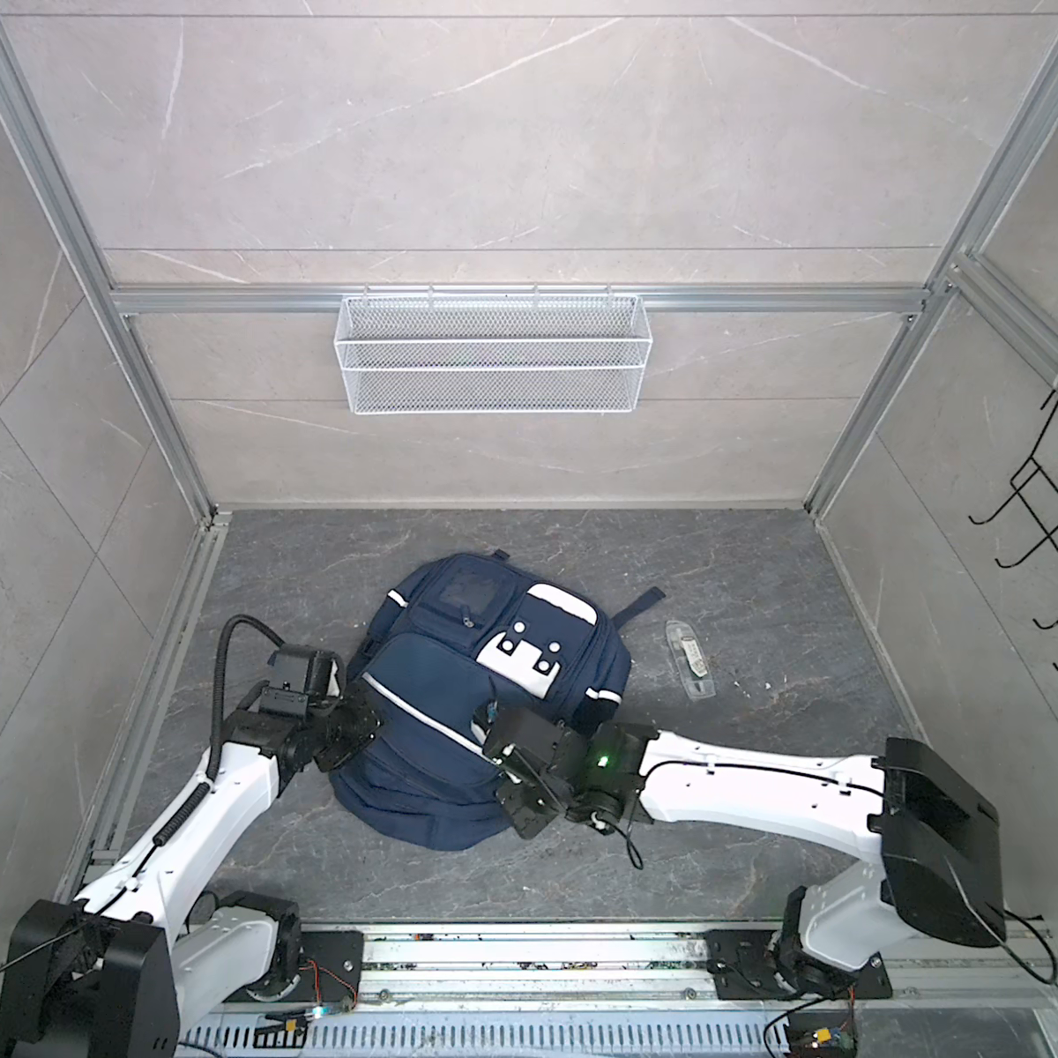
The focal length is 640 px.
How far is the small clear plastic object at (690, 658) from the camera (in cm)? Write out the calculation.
Opposite edges: (670, 618), (710, 697)
Real size ≈ 14.2 cm
Size in pixels = √((710 - 670)² + (697 - 618)²) = 89 px
Distance = focal length · real size / size in pixels = 640 · 14.2 / 89 = 102.1 cm
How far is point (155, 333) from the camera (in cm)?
99.3
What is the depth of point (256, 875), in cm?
82.1
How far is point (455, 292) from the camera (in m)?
0.917
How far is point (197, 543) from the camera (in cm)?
124.6
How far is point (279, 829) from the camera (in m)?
0.856
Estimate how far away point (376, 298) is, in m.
0.914
